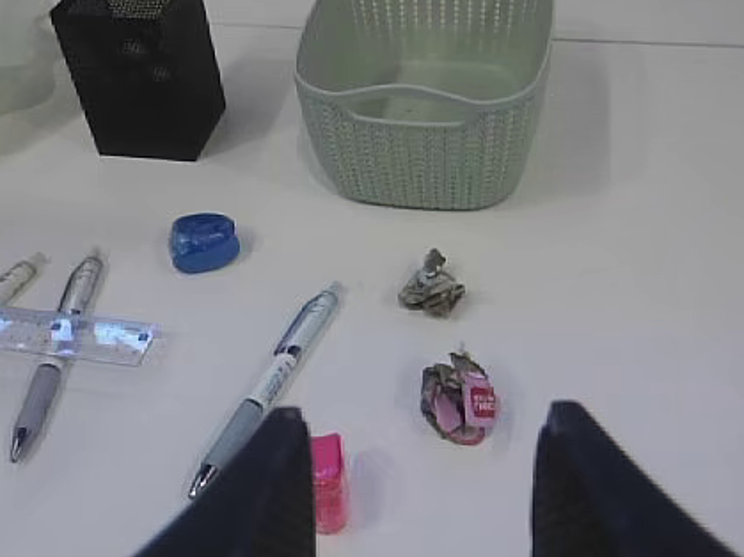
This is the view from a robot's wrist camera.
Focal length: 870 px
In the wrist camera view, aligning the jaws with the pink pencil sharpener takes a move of three centimetres left and seventeen centimetres down.
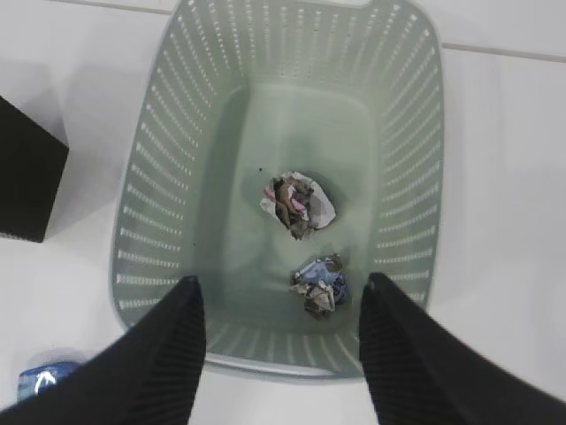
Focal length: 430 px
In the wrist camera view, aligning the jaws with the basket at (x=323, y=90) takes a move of four centimetres right and one centimetre up.
